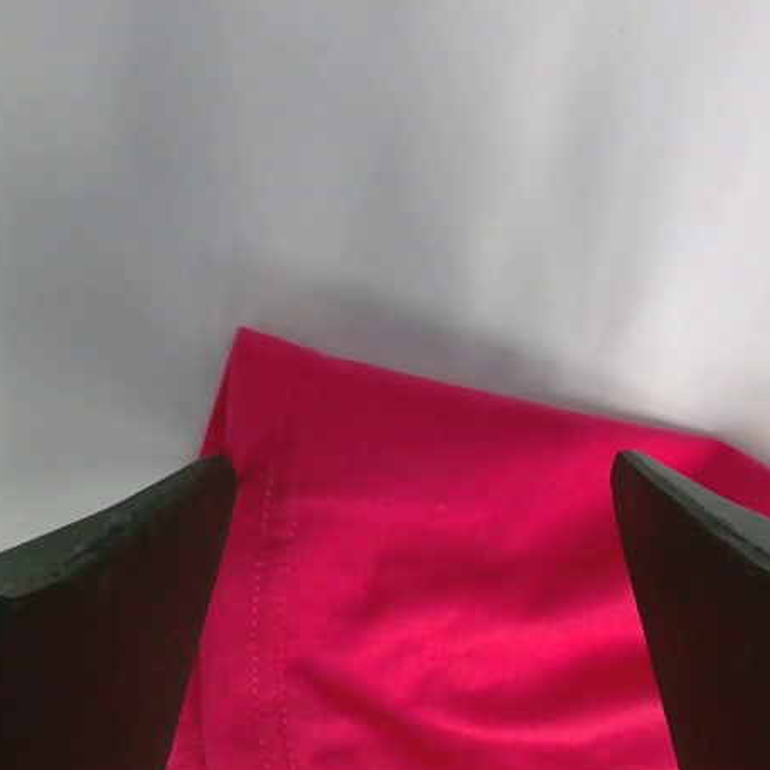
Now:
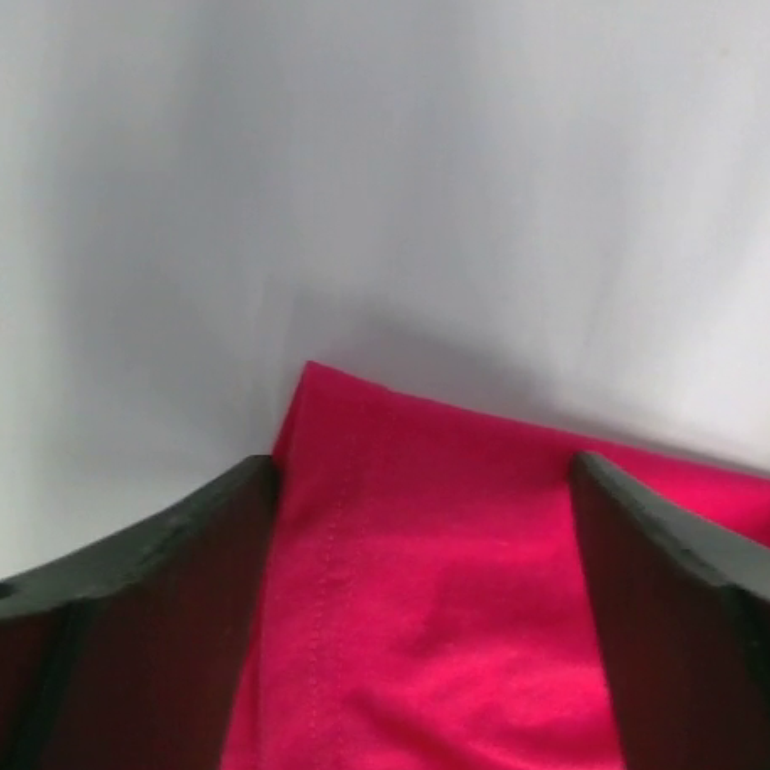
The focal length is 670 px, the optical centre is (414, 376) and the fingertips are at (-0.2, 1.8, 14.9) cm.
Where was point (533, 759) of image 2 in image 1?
[476, 721]
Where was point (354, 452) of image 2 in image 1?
[294, 416]
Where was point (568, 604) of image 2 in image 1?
[505, 561]
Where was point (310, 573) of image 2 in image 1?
[248, 534]
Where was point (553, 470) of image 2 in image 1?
[494, 429]
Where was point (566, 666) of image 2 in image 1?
[506, 626]
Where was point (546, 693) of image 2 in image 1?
[488, 654]
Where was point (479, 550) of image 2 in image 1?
[423, 510]
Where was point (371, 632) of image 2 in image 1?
[312, 598]
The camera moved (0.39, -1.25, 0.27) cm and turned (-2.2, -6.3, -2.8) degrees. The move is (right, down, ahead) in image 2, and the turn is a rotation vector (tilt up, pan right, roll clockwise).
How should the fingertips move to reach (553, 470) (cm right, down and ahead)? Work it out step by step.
In image 1: (494, 429)
Lens distortion: small
Corrected for the turn = (494, 429) rotated by (2.2, 6.3, 2.8) degrees = (568, 410)
Parallax in y = 410 - 470 = -60 px
Pixels from centre = 410 - 376 = 34 px
Depth = (focal length × move down - pixels from centre × move ahead) / parallax = (670 × (-1.25) - 34 × 0.27) / (-60) = (-837.5 - 9.18) / (-60) = -846.68 / (-60) = 14.1 cm
Right of the camera = (x - centre x) × depth / focal length = (553 - 414) × 14.1 / 670 = 2.9 cm
Down from the camera = (y - centre y) × depth / focal length = (470 - 376) × 14.1 / 670 = 2.0 cm
Offset = (right, down, depth) - fingertips = (2.9, 2.0, 14.1) - (-0.2, 1.8, 14.9) = (3.1, 0.2, -0.8) cm
Would the fingertips close on that exact spot? maybe
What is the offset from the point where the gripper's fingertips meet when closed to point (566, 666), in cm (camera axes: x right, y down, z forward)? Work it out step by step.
In image 1: (506, 626)
Lens distortion: small
Corrected for the turn = (506, 626) rotated by (2.2, 6.3, 2.8) degrees = (569, 608)
Parallax in y = 608 - 666 = -58 px
Pixels from centre = 608 - 376 = 232 px
Depth = (focal length × move down - pixels from centre × move ahead) / parallax = (670 × (-1.25) - 232 × 0.27) / (-58) = (-837.5 - 62.64) / (-58) = -900.14 / (-58) = 15.5 cm
Right of the camera = (x - centre x) × depth / focal length = (566 - 414) × 15.5 / 670 = 3.5 cm
Down from the camera = (y - centre y) × depth / focal length = (666 - 376) × 15.5 / 670 = 6.7 cm
Offset = (right, down, depth) - fingertips = (3.5, 6.7, 15.5) - (-0.2, 1.8, 14.9) = (3.7, 4.9, 0.6) cm
Would the fingertips close on that exact spot? no
